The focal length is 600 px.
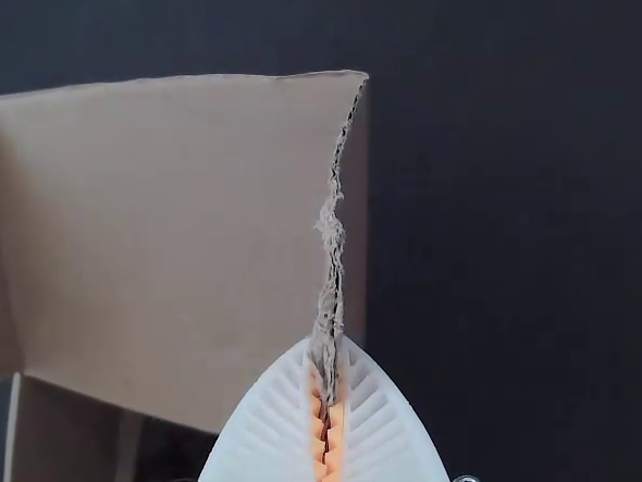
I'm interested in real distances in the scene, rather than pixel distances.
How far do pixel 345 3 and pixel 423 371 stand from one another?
0.752ft

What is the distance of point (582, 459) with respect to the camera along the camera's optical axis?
0.792 feet

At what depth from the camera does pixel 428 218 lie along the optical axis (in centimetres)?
29.9

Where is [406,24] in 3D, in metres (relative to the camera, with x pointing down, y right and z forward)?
(-0.131, 0.051, 0.336)

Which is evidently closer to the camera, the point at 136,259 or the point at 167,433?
the point at 136,259

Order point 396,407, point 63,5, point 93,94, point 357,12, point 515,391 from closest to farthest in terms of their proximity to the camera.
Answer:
point 396,407
point 93,94
point 515,391
point 357,12
point 63,5

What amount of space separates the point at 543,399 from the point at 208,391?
155mm

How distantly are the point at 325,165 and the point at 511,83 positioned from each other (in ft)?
0.60

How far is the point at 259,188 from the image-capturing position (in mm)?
181

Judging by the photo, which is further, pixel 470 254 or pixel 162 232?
pixel 470 254

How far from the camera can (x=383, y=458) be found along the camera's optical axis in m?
0.11

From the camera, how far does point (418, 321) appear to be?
0.29 meters

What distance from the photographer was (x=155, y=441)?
27.8 centimetres

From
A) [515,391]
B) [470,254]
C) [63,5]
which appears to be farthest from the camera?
[63,5]

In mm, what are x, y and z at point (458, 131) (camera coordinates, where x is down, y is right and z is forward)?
(-59, 73, 307)

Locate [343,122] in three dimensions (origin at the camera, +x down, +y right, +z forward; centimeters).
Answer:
(-3.3, 0.6, 16.6)

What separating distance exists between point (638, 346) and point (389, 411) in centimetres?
19.1

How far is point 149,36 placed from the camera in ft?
1.31

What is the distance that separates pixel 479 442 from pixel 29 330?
0.21m

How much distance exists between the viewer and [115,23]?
16.42 inches

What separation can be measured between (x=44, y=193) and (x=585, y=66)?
0.28 meters

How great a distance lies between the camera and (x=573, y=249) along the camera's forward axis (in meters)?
0.27

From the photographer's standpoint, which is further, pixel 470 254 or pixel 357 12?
pixel 357 12
